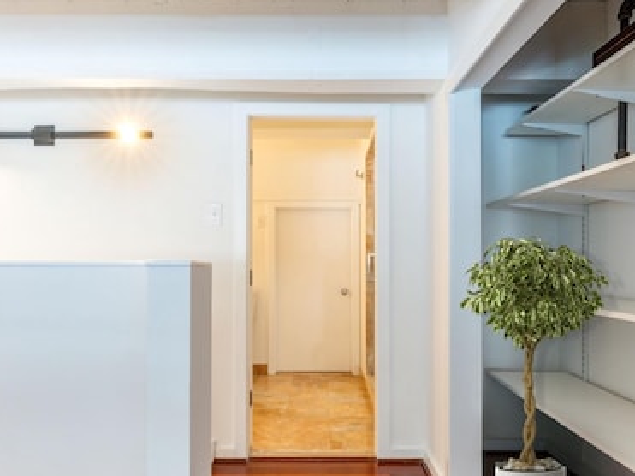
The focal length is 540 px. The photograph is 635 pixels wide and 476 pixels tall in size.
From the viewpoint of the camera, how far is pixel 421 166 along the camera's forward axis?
10.3ft

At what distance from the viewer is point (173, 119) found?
317 centimetres

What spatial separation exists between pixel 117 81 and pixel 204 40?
51 centimetres

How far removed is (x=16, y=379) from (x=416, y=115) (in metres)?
2.40

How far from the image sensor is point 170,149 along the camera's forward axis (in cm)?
316

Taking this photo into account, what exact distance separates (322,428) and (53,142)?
2.46m

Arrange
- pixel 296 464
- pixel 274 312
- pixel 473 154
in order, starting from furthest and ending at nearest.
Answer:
pixel 274 312 → pixel 296 464 → pixel 473 154

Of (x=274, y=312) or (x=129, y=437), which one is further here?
(x=274, y=312)

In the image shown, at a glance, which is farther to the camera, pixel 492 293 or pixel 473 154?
pixel 473 154

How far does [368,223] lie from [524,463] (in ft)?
7.33

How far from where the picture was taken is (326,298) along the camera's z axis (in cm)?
557

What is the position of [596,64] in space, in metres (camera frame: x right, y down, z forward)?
(1.06, -0.66, 2.06)

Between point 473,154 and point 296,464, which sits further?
point 296,464

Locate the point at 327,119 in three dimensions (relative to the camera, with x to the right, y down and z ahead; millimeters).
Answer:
(62, -693, 3195)

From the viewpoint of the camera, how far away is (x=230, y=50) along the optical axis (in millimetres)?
2913

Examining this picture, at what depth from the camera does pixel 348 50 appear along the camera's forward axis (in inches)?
114

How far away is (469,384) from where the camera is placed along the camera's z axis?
250 cm

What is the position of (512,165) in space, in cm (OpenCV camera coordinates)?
(114, -42, 316)

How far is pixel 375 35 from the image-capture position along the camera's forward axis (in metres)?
2.90

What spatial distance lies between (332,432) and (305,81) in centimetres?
223

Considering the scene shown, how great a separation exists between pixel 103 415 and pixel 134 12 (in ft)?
6.81

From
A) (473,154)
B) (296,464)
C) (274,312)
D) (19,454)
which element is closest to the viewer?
(19,454)

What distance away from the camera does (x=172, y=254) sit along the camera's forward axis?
311 cm
